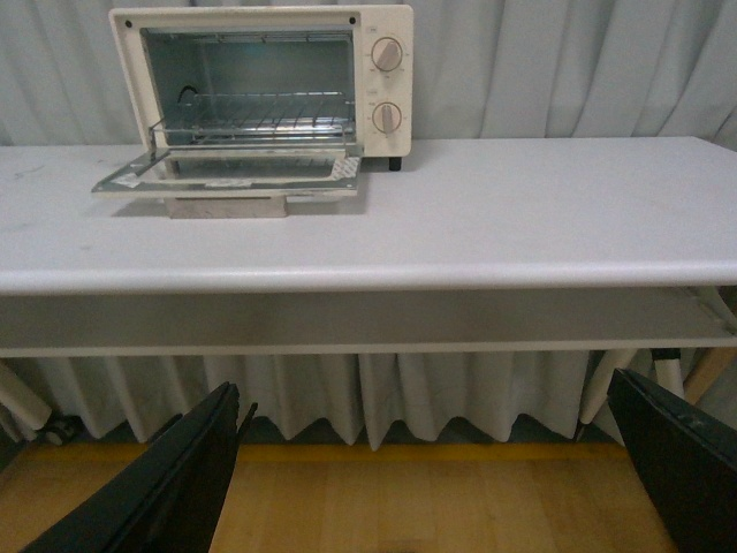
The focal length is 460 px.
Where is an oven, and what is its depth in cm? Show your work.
Position in the image: (380, 81)
Edge pixels: (135, 114), (411, 110)
Apparent size = √((411 − 135)² + (114 − 110)²) = 276 px
Real size ≈ 39.8 cm
Distance from the camera = focal length × real size ÷ apparent size = 460 × 39.8 ÷ 276 = 66.3 cm
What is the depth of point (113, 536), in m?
0.061
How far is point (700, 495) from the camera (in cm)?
7.6
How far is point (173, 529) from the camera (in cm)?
7.3
